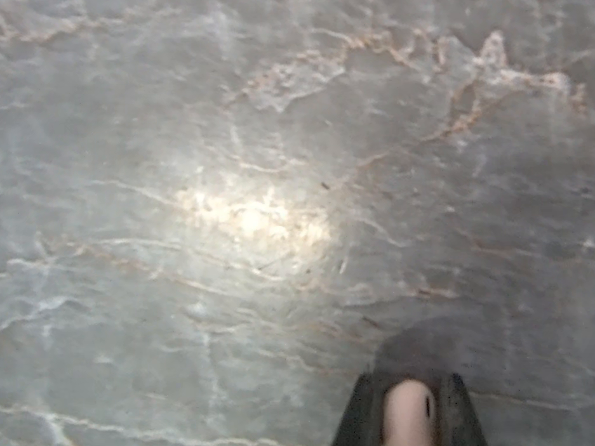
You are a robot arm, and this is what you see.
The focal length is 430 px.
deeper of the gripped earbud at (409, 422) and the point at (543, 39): the gripped earbud at (409, 422)
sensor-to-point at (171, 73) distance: 94 millimetres
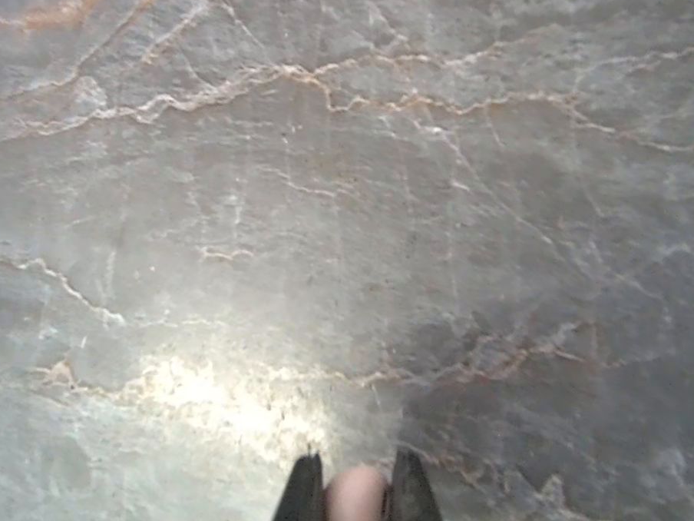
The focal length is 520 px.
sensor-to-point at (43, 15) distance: 135 millimetres
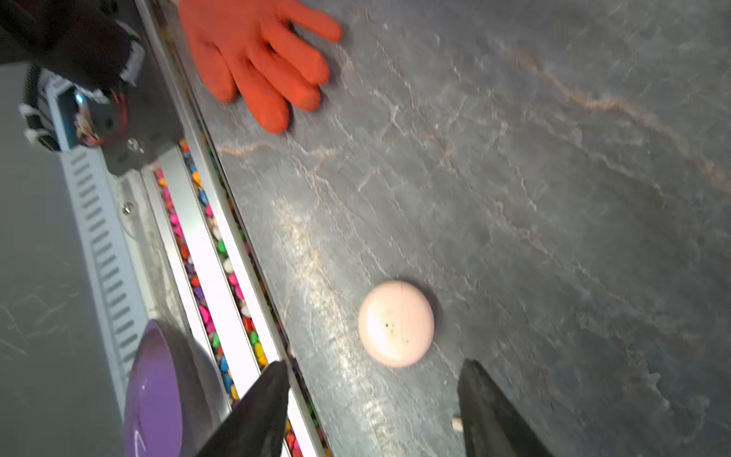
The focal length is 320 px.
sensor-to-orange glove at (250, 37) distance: 248 millimetres
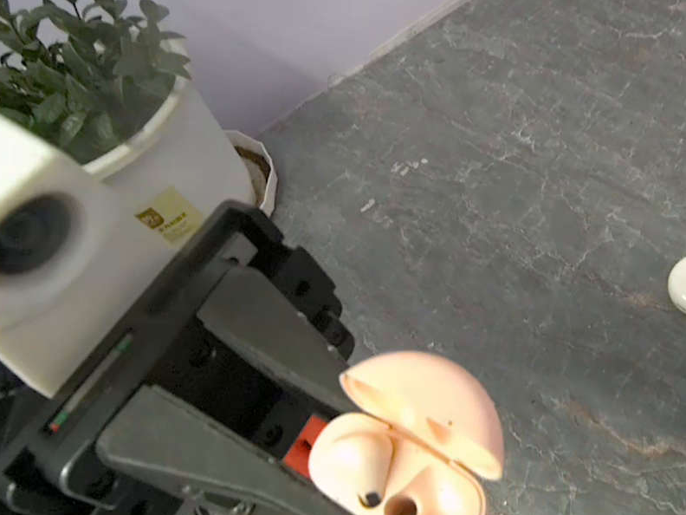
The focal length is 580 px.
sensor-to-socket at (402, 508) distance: 151 millimetres
